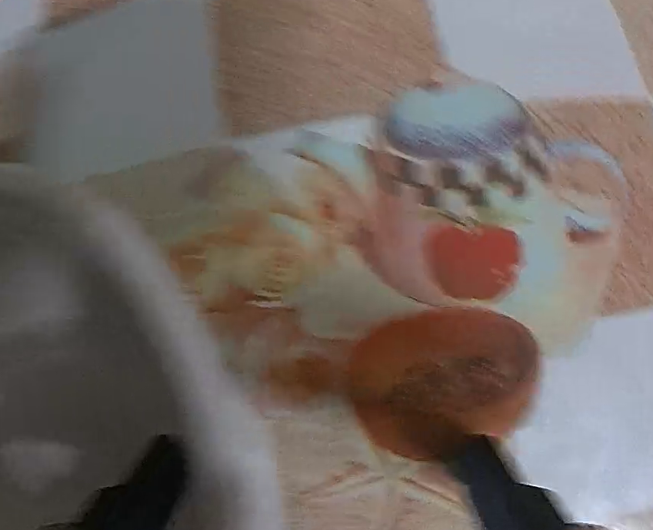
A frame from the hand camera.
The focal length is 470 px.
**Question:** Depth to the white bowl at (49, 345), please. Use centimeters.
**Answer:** 12.3 cm

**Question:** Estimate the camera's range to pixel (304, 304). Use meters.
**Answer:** 0.123 m

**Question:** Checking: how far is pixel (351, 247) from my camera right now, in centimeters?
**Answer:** 12.3 cm

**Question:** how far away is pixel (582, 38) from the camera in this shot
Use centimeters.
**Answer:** 12.4 cm

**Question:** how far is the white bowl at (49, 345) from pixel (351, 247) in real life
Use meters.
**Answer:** 0.093 m

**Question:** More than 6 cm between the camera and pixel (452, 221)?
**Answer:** yes

